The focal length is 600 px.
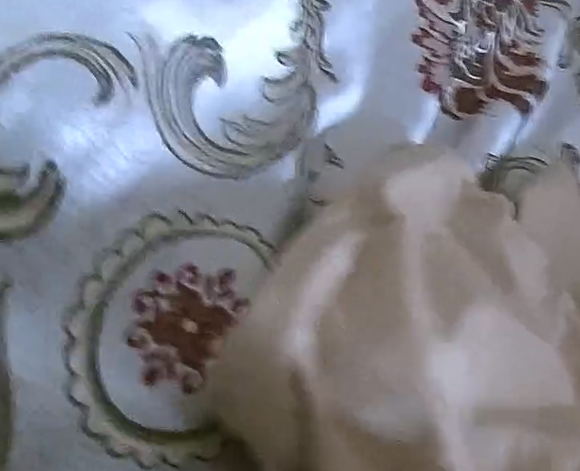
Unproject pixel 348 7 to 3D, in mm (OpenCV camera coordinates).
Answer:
(23, -113, 279)

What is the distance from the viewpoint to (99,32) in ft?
0.566

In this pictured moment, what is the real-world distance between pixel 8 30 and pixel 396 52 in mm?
196

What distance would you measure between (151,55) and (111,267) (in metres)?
0.074

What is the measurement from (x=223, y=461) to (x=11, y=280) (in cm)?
7.1

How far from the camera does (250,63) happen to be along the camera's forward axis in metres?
0.228

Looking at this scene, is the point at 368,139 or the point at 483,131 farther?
the point at 483,131

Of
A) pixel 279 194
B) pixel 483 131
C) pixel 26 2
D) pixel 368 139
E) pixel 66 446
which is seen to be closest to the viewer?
pixel 66 446

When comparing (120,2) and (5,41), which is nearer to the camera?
(5,41)

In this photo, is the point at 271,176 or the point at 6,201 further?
the point at 271,176

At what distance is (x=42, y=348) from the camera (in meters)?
0.138

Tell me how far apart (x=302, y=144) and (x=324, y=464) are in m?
0.139

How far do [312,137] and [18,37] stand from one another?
126 mm

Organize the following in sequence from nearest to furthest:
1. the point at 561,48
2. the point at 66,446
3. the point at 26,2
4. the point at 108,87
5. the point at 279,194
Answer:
the point at 66,446 → the point at 26,2 → the point at 108,87 → the point at 279,194 → the point at 561,48

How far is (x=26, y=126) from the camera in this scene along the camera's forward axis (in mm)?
147

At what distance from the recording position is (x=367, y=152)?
0.261 metres

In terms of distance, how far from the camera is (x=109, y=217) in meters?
0.165

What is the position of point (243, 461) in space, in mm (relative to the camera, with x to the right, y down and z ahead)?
(-14, 58, 147)

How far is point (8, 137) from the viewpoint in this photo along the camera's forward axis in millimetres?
142

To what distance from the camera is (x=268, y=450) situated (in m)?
0.134

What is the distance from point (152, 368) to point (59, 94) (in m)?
0.081

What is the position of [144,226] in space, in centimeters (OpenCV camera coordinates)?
(-4.3, -0.4, 17.3)

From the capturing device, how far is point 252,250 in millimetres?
191
